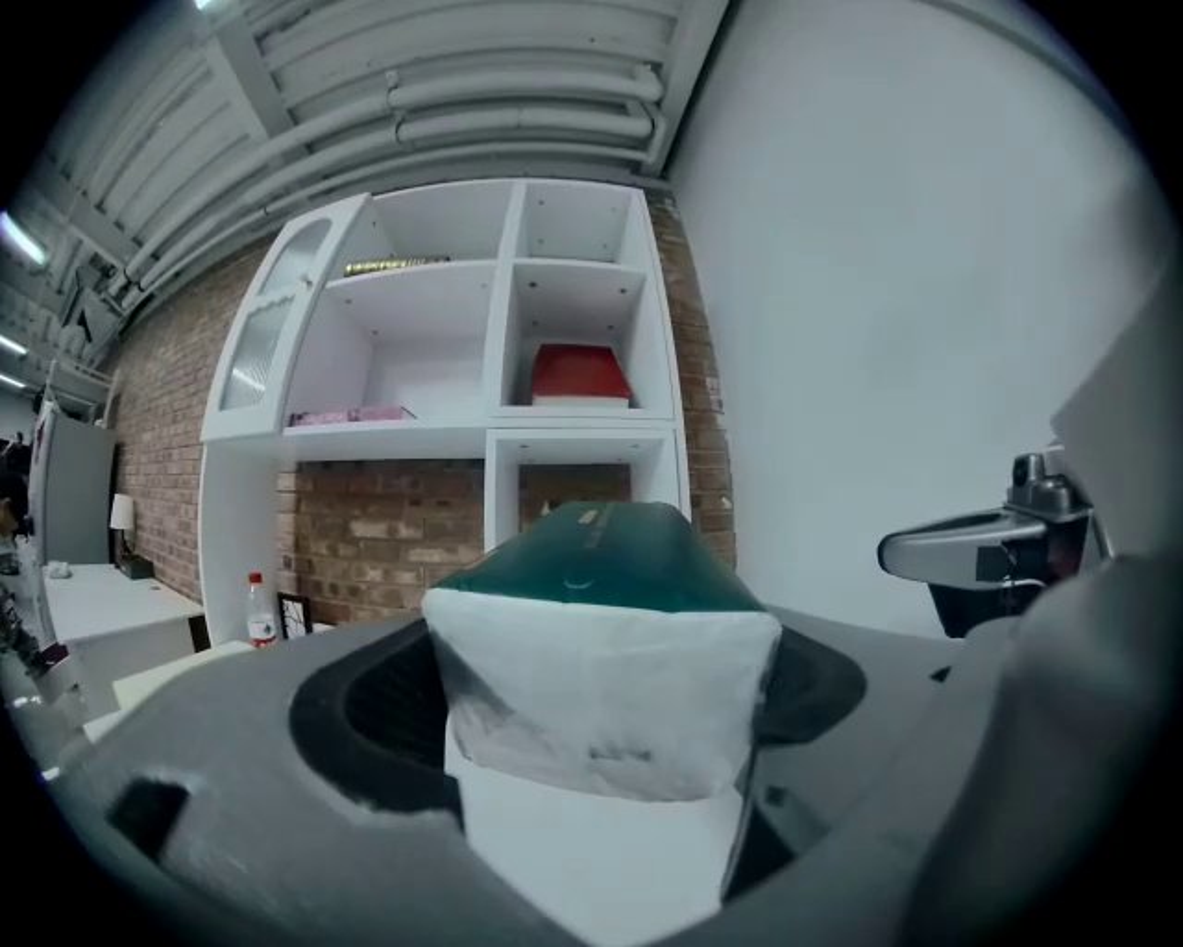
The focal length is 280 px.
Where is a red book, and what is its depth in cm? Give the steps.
Position in the image: (579, 372)
Edges: (533, 373), (624, 376)
Size in the image = √((624 - 533)² + (376 - 373)²) = 91 px
Actual size ≈ 17.5 cm
Distance = focal length · actual size / size in the image = 280 · 17.5 / 91 = 53.8 cm
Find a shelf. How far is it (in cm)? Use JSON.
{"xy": [496, 352], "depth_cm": 40.1}
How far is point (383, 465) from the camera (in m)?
0.638
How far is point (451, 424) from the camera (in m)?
0.379
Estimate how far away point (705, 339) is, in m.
0.837
